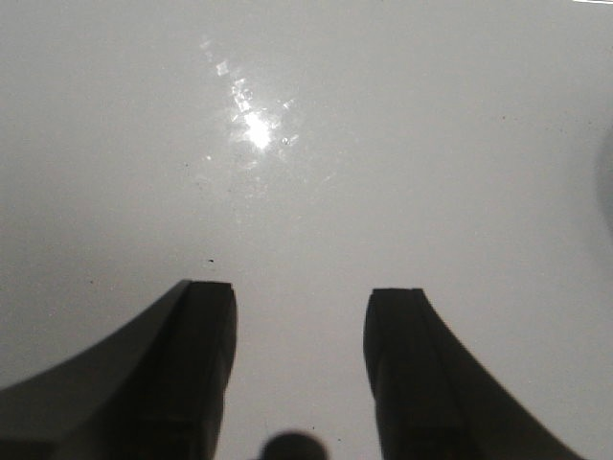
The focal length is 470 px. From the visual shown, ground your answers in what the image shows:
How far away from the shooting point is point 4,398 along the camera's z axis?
70 millimetres

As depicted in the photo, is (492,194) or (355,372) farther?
(492,194)

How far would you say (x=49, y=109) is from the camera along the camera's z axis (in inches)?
13.30

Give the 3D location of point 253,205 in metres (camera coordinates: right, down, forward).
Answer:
(-0.037, -0.002, 0.319)

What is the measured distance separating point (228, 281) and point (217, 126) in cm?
11.4

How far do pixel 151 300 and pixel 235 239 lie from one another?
0.064 meters

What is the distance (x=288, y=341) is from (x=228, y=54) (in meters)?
0.219

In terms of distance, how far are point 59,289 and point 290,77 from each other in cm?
21.5

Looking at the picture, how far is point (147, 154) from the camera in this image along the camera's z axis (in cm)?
32.9

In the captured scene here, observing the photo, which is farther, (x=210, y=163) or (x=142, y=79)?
(x=142, y=79)

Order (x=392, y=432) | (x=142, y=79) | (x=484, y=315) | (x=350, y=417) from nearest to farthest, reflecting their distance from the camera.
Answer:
1. (x=392, y=432)
2. (x=350, y=417)
3. (x=484, y=315)
4. (x=142, y=79)

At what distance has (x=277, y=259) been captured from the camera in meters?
0.307

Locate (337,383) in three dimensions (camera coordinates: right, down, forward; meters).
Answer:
(0.018, 0.104, 0.281)

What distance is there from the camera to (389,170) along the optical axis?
333mm

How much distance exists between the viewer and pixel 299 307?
296 millimetres

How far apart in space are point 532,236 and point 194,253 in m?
0.226

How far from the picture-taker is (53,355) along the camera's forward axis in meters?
0.281

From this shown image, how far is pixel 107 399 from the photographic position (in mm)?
70

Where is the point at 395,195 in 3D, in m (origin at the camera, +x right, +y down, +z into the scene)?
(0.061, -0.009, 0.326)

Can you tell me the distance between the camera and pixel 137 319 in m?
0.096

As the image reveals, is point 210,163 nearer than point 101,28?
Yes

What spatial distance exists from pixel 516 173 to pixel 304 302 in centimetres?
17.7

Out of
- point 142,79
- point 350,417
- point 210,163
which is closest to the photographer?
point 350,417
